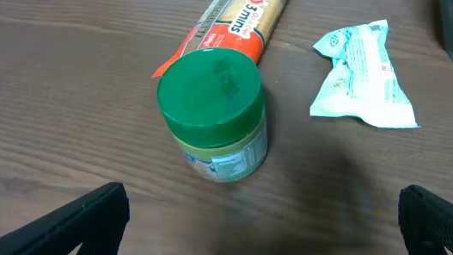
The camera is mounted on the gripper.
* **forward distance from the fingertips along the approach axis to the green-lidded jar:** 69 millimetres
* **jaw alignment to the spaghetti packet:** left: 19 millimetres and up: 27 millimetres
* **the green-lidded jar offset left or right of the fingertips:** left: 27 millimetres
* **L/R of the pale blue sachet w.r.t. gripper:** right
